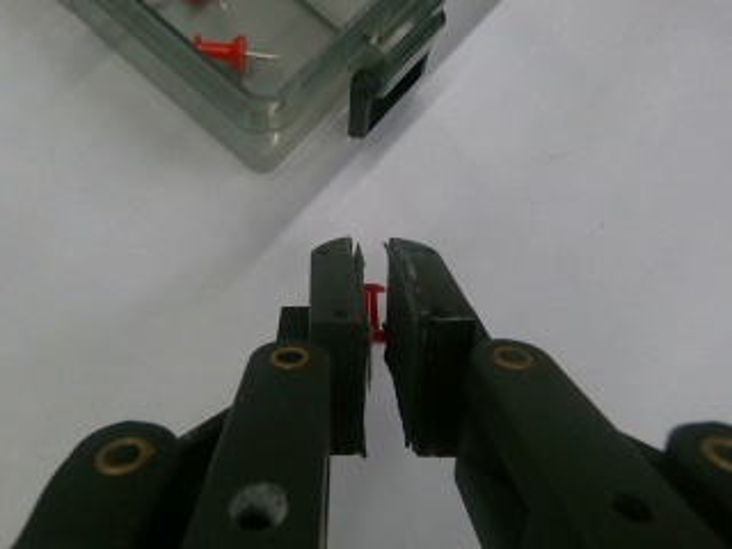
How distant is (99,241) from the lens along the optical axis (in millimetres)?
118

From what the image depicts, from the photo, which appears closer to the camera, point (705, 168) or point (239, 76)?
point (239, 76)

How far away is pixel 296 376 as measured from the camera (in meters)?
0.07

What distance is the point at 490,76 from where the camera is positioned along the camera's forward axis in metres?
0.15

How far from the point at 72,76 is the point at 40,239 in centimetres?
4.4

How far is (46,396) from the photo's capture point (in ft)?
0.36

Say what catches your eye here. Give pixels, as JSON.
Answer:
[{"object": "red push pin", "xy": [374, 314]}]

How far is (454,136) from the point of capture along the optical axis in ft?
0.47

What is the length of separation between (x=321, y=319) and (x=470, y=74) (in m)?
0.10

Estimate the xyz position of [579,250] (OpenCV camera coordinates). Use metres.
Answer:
(0.060, -0.007, 0.145)

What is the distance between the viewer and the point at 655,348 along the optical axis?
145 mm

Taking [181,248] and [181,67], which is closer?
[181,67]

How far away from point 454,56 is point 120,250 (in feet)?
0.35

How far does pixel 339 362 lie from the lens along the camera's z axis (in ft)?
0.25

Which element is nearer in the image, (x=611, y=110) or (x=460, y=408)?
(x=460, y=408)

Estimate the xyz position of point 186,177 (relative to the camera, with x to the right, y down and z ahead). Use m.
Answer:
(-0.047, -0.025, 0.125)

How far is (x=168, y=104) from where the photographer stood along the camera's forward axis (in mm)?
127

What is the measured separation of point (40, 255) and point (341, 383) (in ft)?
0.29
